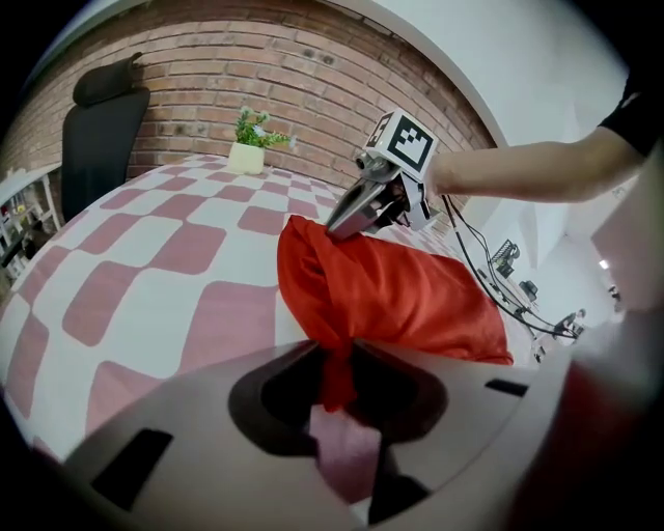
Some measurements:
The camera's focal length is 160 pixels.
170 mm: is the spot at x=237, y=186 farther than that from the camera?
Yep
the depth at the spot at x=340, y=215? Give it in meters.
0.212 m
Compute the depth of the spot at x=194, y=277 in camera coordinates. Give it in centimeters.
11.3 cm
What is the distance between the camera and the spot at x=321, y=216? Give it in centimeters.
31.3 cm
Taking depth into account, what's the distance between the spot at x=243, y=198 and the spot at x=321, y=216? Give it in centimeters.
15.4 cm
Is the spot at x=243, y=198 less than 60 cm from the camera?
Yep
